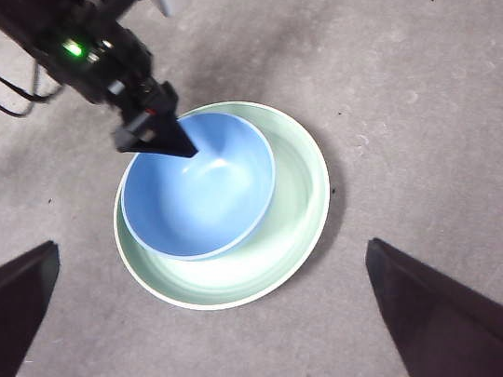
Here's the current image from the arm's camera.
remaining gripper advance to the green plate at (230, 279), in cm? A rough figure will do.
Answer: Measured along the approach axis, the fingertips are short of the green plate by 19 centimetres.
remaining gripper advance to the blue bowl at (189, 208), in cm? A rough figure will do.
Answer: Measured along the approach axis, the fingertips are short of the blue bowl by 25 centimetres.
Q: in the tool frame, how should the end effector translate to align with the green plate, in cm? A rough figure will do.
Answer: Aligning the claw with the green plate in the tool frame takes 1 centimetre right and 16 centimetres down.
